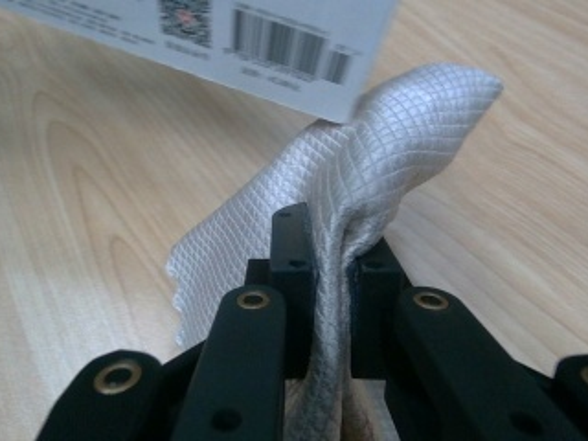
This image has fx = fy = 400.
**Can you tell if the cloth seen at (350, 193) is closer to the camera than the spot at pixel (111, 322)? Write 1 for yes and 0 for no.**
1

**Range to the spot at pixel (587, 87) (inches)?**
8.2in

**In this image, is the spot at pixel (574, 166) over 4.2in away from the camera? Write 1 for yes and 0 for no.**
1

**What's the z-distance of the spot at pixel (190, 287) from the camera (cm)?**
15.1cm

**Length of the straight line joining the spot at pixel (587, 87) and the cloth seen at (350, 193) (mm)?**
197mm

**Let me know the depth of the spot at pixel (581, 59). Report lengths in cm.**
22.0cm

